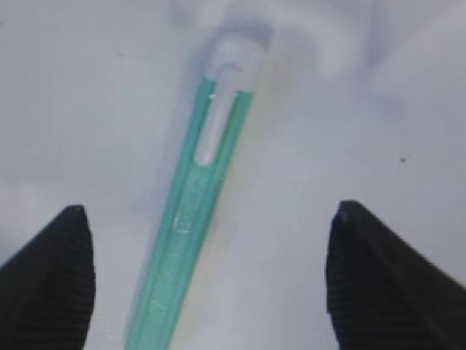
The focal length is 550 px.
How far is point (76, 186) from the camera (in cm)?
18.3
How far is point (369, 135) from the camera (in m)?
0.16
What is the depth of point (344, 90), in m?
0.15
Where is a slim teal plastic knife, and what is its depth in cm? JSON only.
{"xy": [222, 103], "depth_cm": 14.8}
